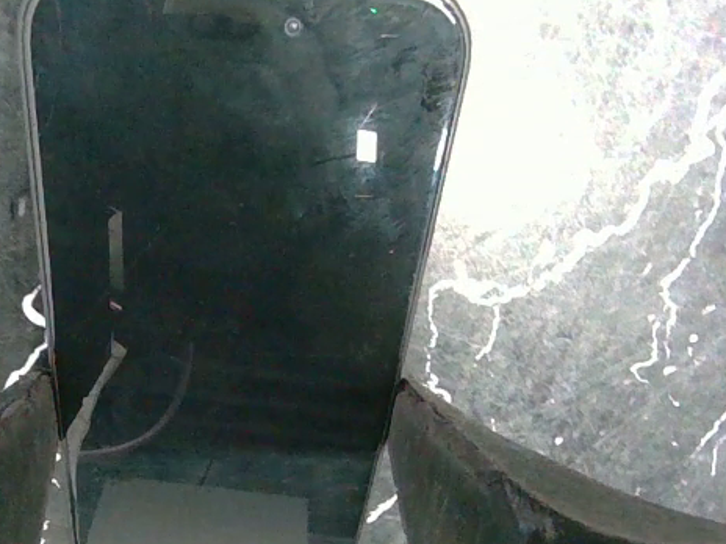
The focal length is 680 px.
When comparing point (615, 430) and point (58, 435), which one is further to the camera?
point (615, 430)

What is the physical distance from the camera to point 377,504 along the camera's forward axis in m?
0.17

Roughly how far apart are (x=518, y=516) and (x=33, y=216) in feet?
0.30

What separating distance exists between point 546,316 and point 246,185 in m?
0.08

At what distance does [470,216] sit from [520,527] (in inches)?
2.73

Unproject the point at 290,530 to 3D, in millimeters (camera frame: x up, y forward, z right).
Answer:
(-61, 157, -17)

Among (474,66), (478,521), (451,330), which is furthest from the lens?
(451,330)

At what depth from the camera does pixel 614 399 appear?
172 mm

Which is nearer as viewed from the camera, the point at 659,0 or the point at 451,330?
the point at 659,0

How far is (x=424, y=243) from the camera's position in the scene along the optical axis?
4.97 inches

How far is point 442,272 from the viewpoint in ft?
0.47

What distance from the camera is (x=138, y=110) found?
10.6 cm

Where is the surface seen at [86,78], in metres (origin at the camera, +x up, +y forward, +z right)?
(0.031, 0.103, -0.044)

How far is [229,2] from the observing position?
0.10 metres

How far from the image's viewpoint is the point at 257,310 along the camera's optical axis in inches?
4.99

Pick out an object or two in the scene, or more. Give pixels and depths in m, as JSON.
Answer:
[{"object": "black phone", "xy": [240, 243], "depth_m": 0.120}]

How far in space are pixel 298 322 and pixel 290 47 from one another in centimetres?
5.0

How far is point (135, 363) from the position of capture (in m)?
0.13
